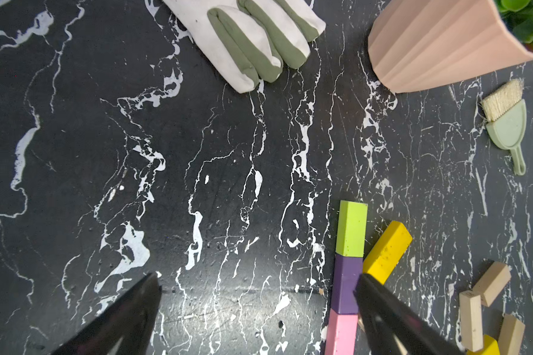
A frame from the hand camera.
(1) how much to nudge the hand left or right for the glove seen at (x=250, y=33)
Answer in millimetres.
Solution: It's 12 mm left.
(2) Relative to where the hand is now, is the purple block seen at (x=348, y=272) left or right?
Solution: right
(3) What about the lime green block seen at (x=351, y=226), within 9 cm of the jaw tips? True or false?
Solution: false
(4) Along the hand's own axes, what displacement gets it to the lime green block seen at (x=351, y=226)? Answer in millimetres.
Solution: It's 107 mm right, 73 mm down and 122 mm forward.
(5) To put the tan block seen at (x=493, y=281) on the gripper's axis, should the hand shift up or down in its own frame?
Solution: To aim directly at the tan block seen at (x=493, y=281), the end effector must shift, in its own frame, down.
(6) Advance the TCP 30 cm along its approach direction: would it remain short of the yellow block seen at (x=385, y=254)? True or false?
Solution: false
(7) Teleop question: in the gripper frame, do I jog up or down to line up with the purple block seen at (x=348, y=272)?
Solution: To aim directly at the purple block seen at (x=348, y=272), the end effector must shift, in its own frame, down.
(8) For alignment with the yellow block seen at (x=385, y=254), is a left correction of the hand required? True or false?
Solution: false
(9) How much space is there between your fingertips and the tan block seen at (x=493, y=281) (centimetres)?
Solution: Estimated at 44.6 cm.
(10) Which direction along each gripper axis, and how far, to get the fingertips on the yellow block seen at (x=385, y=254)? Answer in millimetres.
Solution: The fingertips will meet the yellow block seen at (x=385, y=254) after a gripper-frame move of 157 mm right, 113 mm down and 119 mm forward.
